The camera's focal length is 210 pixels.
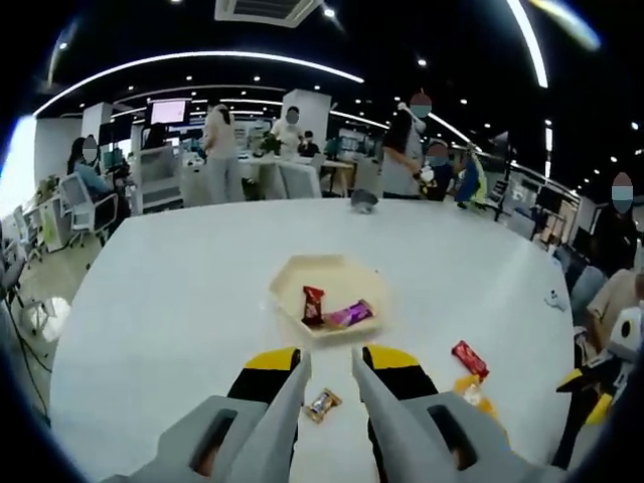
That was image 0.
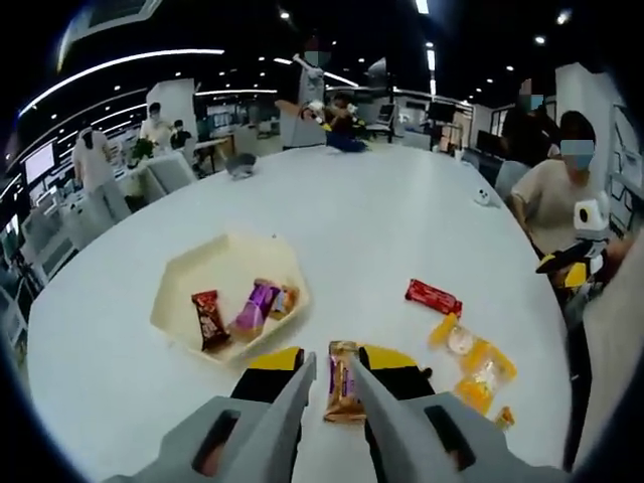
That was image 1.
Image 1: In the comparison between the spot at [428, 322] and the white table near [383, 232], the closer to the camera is the spot at [428, 322].
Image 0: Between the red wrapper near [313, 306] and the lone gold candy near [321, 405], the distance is 156 mm.
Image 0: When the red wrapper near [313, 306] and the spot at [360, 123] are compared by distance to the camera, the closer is the red wrapper near [313, 306].
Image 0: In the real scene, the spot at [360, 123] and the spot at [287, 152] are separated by 3264 mm, point to point.
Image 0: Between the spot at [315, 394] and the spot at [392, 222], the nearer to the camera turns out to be the spot at [315, 394].
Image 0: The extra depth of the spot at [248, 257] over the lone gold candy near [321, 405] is 270 mm.
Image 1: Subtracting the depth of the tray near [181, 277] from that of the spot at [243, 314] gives -49 mm.
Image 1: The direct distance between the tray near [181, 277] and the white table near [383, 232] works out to 361 mm.
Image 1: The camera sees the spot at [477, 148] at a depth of 2605 mm.
